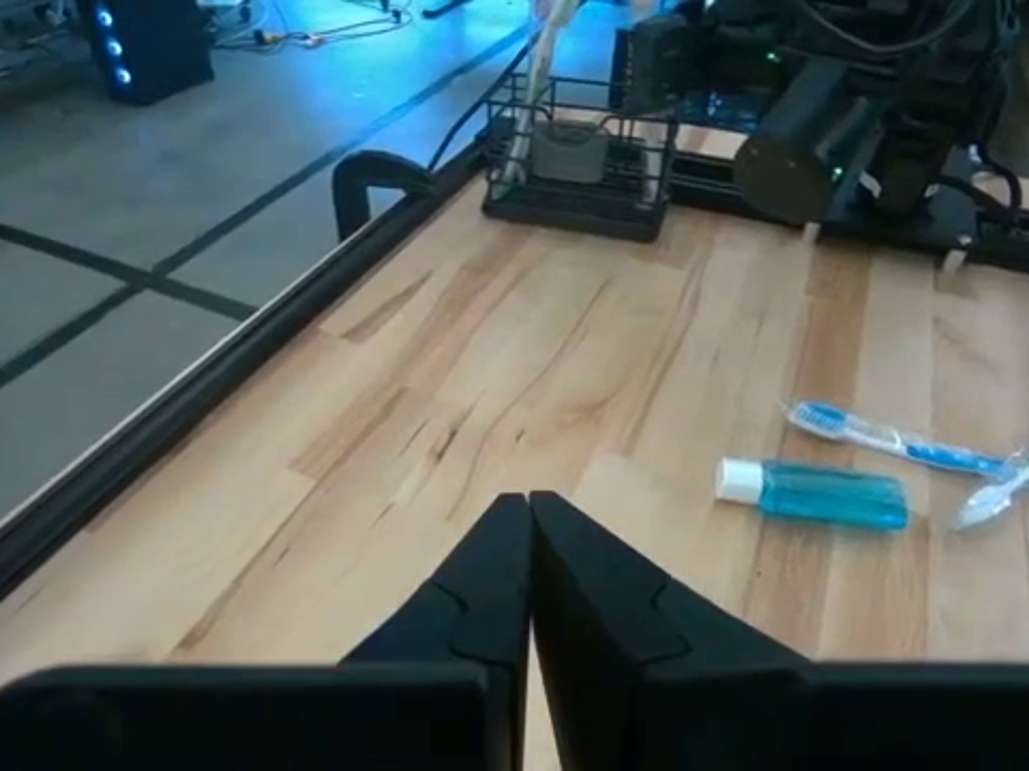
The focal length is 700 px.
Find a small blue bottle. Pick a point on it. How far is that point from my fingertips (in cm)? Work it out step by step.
Where the fingertips would meet: pixel (534, 513), depth ≈ 11.0 cm
Small blue bottle: pixel (796, 491), depth ≈ 35.5 cm
Ahead = object depth - fingertip depth = 35.5 - 11.0 = 24.5 cm
Right of the fingertips ≈ 15.8 cm
Down from the fingertips ≈ 3.2 cm
Distance = √(ahead² + right² + down²) = √(24.5² + 15.8² + 3.2²) = 29.3 cm
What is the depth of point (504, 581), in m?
0.074
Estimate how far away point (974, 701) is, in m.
0.035
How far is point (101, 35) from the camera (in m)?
2.993
